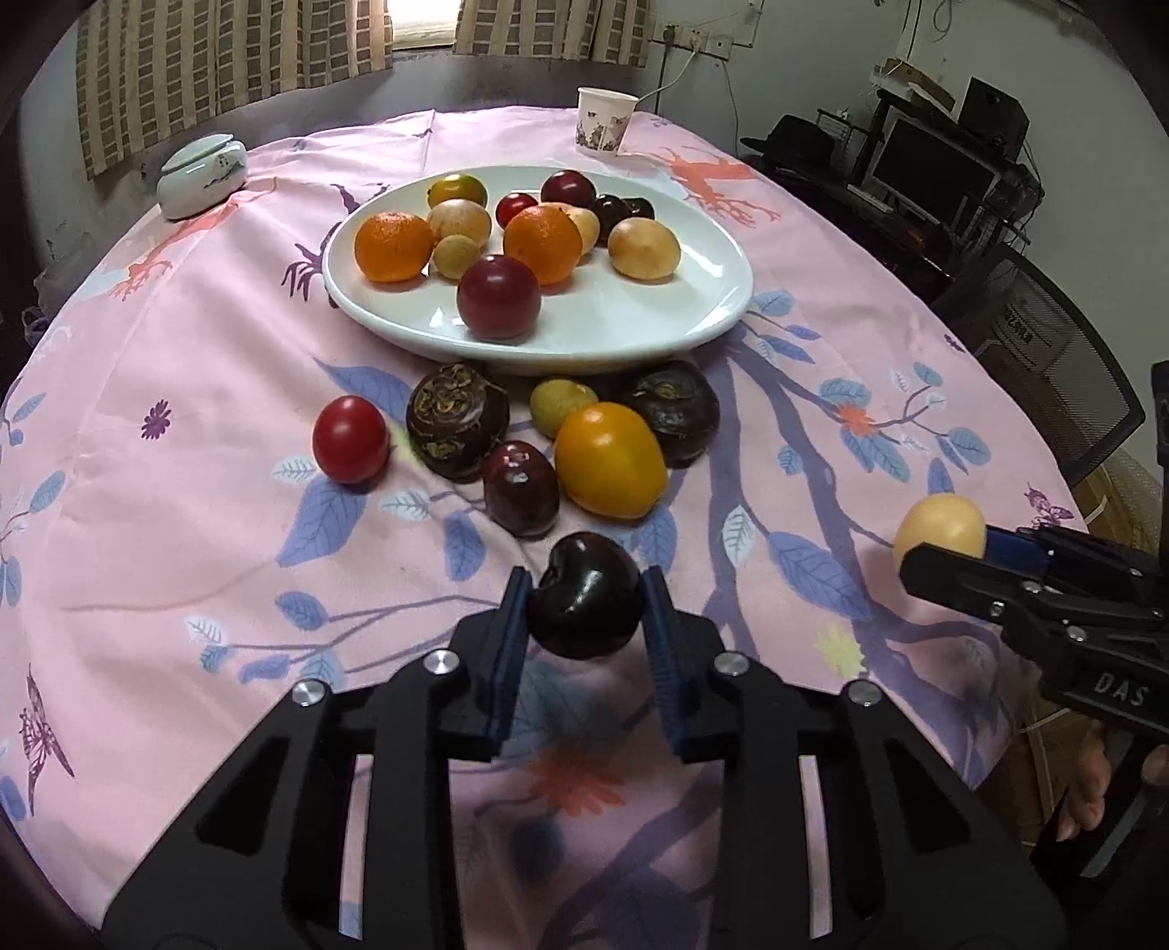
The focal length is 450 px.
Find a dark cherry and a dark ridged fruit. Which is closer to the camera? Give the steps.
Dark cherry: pixel (585, 594), depth ≈ 10.5 cm
Dark ridged fruit: pixel (457, 421), depth ≈ 15.7 cm
Depths: 10.5 < 15.7
Closer to the camera: dark cherry
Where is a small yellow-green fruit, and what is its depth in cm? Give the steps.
Location: (561, 406)
Edges: (532, 423), (579, 383)
Size in the image = √((579 − 532)² + (423 − 383)²) = 62 px
Actual size ≈ 2.4 cm
Distance = focal length × actual size / size in the image = 450 × 2.4 / 62 = 17.4 cm
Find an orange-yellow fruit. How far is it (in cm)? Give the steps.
Location: (611, 461)
Edges: (591, 403), (627, 522)
Size in the image = √((627 − 591)² + (522 − 403)²) = 124 px
Actual size ≈ 4.3 cm
Distance = focal length × actual size / size in the image = 450 × 4.3 / 124 = 15.6 cm
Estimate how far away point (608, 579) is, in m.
0.11
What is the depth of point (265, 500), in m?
0.15
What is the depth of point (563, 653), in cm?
10.6
